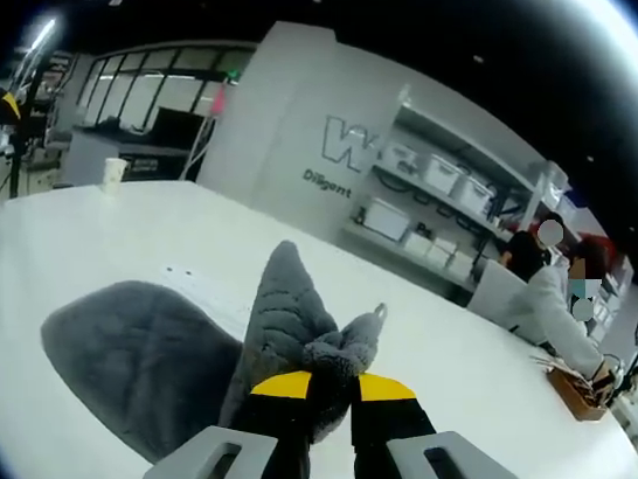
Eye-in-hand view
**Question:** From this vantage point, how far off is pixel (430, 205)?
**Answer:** ~2.4 m.

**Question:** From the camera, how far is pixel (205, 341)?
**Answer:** ~0.2 m.

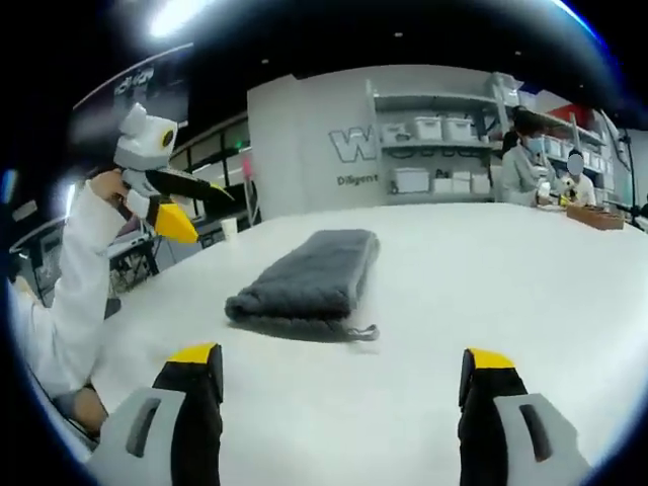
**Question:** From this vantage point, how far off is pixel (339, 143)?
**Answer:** ~2.5 m.

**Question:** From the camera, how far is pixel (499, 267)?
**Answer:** ~0.3 m.

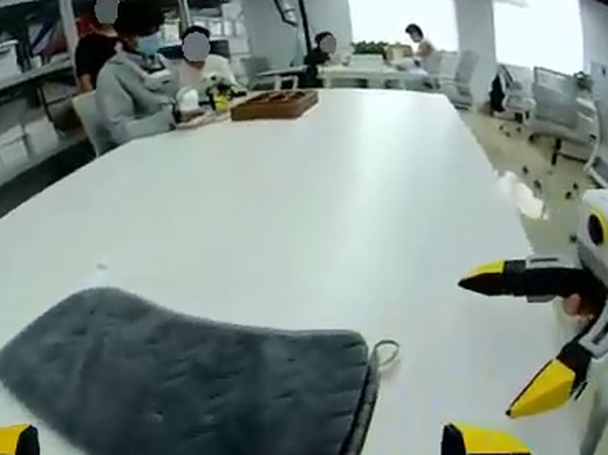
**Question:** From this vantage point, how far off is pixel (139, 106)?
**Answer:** ~1.3 m.

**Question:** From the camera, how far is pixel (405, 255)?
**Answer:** ~0.4 m.

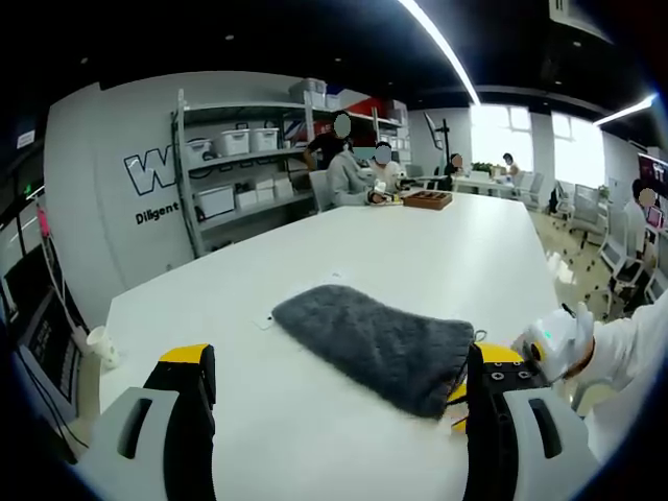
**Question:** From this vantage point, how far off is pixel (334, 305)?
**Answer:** ~0.4 m.

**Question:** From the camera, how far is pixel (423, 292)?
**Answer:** ~0.5 m.

